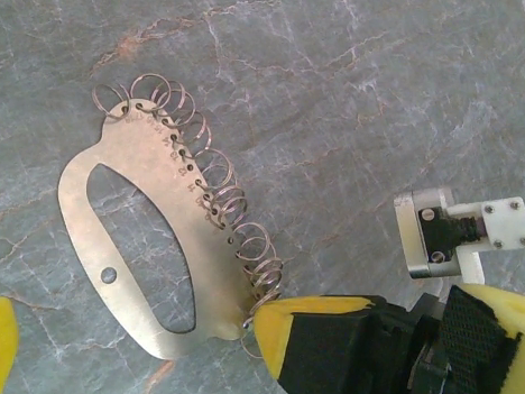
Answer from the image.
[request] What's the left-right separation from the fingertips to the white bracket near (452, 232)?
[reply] 9.4 centimetres to the right
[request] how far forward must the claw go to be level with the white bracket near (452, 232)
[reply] 8.2 centimetres
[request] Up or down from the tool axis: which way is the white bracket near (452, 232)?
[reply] down
